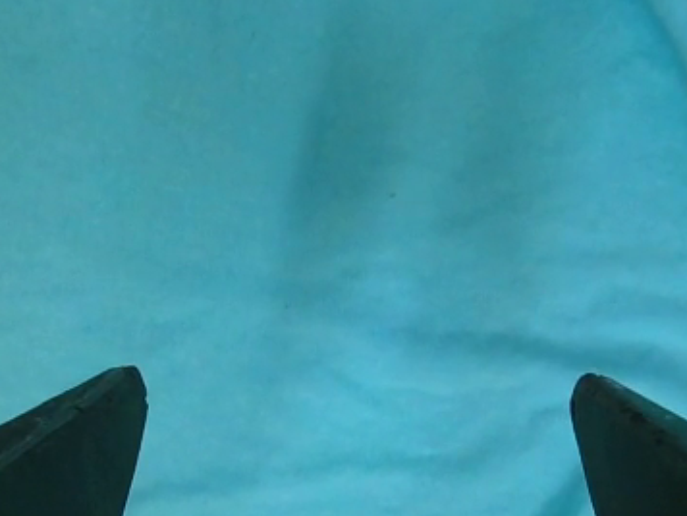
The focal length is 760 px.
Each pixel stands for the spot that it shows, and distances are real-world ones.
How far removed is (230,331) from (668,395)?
0.465 feet

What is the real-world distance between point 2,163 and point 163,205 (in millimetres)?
49

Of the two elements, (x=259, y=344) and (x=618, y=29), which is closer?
(x=618, y=29)

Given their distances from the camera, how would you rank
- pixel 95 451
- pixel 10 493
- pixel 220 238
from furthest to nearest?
pixel 220 238, pixel 95 451, pixel 10 493

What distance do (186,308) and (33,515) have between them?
0.14 m

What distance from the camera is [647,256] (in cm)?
22.6

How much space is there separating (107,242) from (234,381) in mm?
59

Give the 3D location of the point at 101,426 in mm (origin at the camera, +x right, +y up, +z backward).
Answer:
(-41, -28, -126)

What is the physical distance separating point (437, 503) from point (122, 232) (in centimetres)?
13.5

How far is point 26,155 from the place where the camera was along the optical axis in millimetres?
228

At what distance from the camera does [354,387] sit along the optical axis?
241 millimetres

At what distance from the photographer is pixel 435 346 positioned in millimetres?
237

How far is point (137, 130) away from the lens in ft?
0.74

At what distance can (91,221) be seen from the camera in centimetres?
23.2

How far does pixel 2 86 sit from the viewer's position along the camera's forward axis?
0.732 feet

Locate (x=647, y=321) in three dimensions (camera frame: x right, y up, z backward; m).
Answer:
(0.095, -0.020, -0.231)

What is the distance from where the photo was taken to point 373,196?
0.23 metres

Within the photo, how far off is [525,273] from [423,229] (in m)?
0.03

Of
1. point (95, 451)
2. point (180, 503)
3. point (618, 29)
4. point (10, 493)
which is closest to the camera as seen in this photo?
point (10, 493)

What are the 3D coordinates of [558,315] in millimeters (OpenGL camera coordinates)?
(67, -18, -232)

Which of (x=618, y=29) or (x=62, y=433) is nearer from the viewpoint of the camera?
(x=62, y=433)

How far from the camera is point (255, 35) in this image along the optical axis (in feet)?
0.71

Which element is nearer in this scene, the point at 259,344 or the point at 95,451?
the point at 95,451
